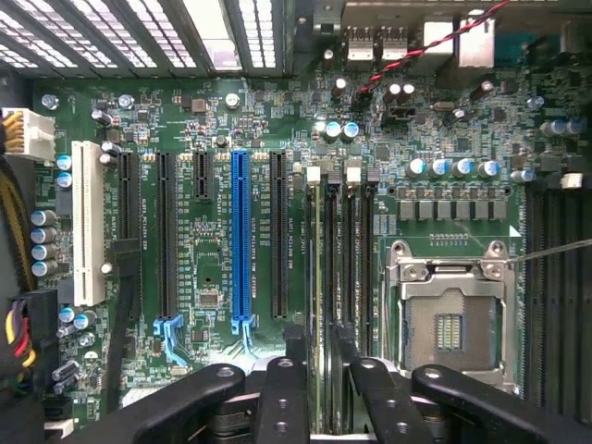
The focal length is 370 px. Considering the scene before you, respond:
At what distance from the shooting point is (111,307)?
0.672 ft

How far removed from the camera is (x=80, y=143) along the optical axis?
7.39 inches

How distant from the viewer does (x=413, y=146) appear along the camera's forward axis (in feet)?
0.675

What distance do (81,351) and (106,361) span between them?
0.60 inches

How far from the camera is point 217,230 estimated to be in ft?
0.672

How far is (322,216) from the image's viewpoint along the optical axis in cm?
20.3

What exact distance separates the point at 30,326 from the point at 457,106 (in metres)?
0.256

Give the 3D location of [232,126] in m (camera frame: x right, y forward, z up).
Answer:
(-0.035, 0.204, 0.056)

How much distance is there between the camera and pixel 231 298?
206mm

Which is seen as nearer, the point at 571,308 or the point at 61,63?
the point at 61,63

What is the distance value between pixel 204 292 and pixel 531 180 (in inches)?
7.61

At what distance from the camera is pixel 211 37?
0.161 metres

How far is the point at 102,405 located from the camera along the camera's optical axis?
20.6 centimetres

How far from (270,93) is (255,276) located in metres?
0.103

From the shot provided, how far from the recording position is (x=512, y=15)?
0.175 m

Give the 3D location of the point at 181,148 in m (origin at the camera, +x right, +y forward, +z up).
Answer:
(-0.063, 0.203, 0.044)

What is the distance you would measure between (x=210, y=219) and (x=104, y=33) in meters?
0.100

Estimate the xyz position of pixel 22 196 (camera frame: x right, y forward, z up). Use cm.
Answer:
(-14.4, 19.0, 1.6)

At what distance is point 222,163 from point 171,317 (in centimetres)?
8.9

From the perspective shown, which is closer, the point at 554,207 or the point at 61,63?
the point at 61,63
